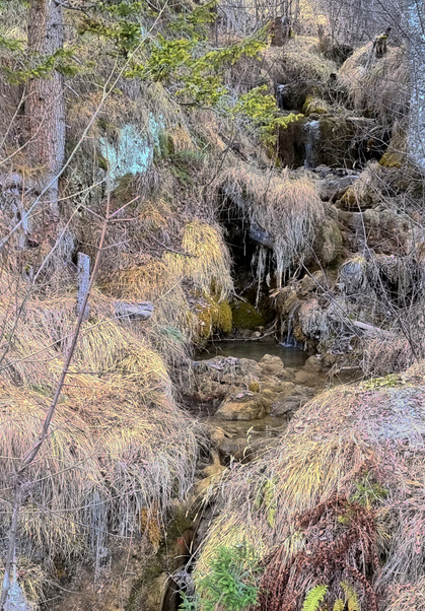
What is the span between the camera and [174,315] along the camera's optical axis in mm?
6054

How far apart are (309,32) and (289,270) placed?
7.07 meters

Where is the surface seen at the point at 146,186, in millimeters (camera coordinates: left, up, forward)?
(691, 1246, 7042)

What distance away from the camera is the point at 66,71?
4965 mm

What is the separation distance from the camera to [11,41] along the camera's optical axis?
478 centimetres

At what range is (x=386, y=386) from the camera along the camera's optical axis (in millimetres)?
4329

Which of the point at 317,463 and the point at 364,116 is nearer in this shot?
the point at 317,463

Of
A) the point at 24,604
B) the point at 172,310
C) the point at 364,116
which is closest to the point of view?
the point at 24,604

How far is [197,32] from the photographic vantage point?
17.5 feet

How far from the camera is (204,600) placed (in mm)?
3308

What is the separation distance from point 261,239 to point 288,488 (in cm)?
458

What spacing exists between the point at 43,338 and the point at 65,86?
2.73 metres

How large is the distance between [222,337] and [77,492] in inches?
134

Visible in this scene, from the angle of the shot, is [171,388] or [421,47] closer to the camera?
[171,388]

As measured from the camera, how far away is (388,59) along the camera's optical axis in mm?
10188

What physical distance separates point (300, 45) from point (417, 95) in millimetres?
4705

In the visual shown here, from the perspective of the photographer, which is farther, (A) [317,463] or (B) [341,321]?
(B) [341,321]

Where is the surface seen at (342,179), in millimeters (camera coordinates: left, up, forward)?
(-1725, 1664, 8812)

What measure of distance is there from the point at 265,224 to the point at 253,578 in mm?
4973

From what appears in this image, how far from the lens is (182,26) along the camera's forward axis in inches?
200

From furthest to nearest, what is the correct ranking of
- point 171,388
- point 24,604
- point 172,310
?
point 172,310
point 171,388
point 24,604

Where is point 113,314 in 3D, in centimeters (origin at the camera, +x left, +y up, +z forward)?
(82, -8, 547)

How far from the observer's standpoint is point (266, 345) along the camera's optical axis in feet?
23.3
